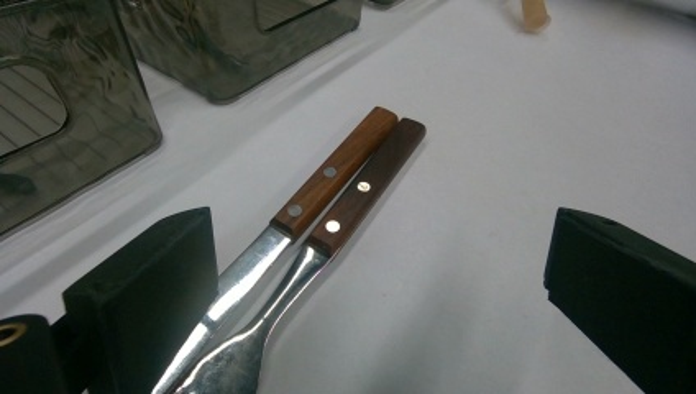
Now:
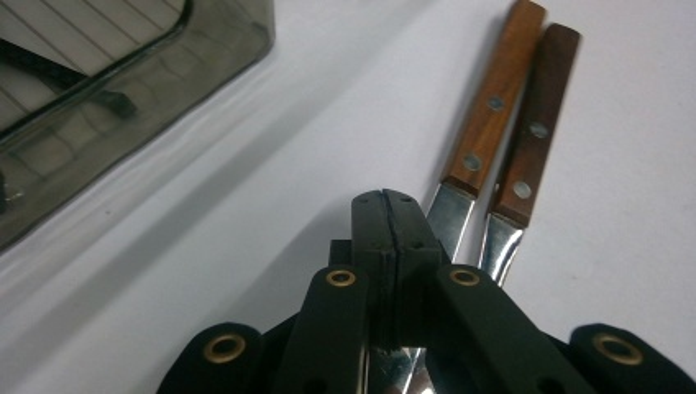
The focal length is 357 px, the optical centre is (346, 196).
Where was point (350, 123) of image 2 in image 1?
[212, 191]
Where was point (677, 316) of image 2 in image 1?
[473, 320]
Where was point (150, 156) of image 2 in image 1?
[44, 224]
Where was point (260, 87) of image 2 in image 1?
[146, 171]
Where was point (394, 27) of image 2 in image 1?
[263, 123]
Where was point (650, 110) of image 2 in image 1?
[467, 166]
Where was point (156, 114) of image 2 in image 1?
[51, 191]
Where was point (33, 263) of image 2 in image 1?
out of view
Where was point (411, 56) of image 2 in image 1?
[272, 142]
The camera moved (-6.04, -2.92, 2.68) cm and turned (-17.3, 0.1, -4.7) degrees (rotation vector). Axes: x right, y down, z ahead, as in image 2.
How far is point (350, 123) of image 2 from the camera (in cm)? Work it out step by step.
Match in image 1: (212, 191)
Lens distortion: small
Without the rotation = (212, 191) rotated by (17.3, -0.1, 4.7) degrees = (209, 67)
Shift in x = 209 - 350 = -141 px
Pixels from centre = 209 - 346 = -137 px
Depth = (focal length * move right - pixels from centre * move ahead) / shift = (357 * (-6.04) - (-137) * 2.68) / (-141) = (-2156.28 - (-367.16)) / (-141) = -1789.12 / (-141) = 12.7 cm
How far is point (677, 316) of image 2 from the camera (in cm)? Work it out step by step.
Match in image 1: (473, 320)
Lens distortion: small
Without the rotation = (473, 320) rotated by (17.3, -0.1, 4.7) degrees = (459, 217)
Shift in x = 459 - 677 = -218 px
Pixels from centre = 459 - 346 = 113 px
Depth = (focal length * move right - pixels from centre * move ahead) / shift = (357 * (-6.04) - 113 * 2.68) / (-218) = (-2156.28 - 302.84) / (-218) = -2459.12 / (-218) = 11.3 cm
